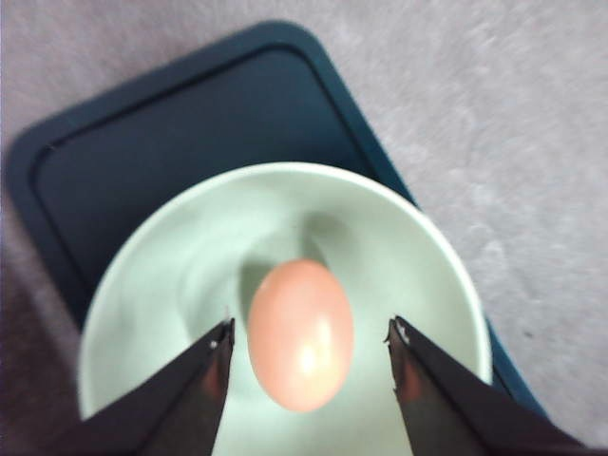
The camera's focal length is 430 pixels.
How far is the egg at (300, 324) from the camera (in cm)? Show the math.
Actual size: about 5.7 cm
Edges: (300, 259), (300, 410)
Apparent size = 410 - 259 = 151 px
Depth = focal length * actual size / apparent size = 430 * 5.7 / 151 = 16.2 cm
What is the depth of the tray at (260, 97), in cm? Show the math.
Actual size: about 16.5 cm
Edges: (36, 246), (356, 105)
Apparent size = sqrt((356 - 36)^2 + (246 - 105)^2) = 350 px
Depth = focal length * actual size / apparent size = 430 * 16.5 / 350 = 20.3 cm
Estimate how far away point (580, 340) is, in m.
0.226
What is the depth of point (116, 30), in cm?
22.3
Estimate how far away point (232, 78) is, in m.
0.223
